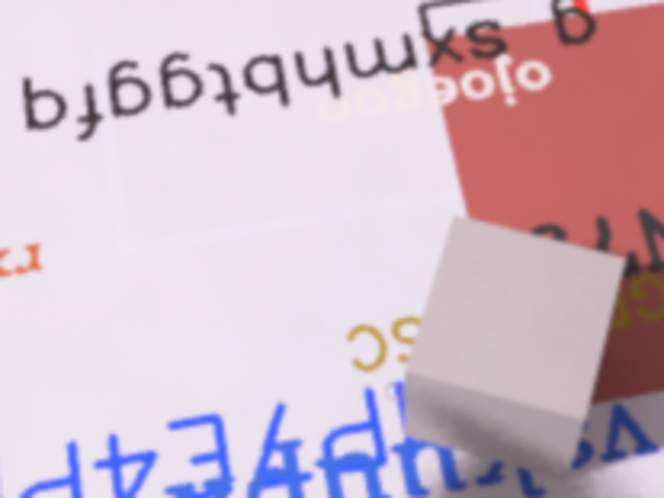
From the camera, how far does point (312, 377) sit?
9.06 inches

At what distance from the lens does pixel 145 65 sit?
0.844 feet

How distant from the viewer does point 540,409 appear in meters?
0.20

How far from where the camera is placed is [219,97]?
0.25 m

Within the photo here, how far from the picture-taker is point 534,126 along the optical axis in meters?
0.25
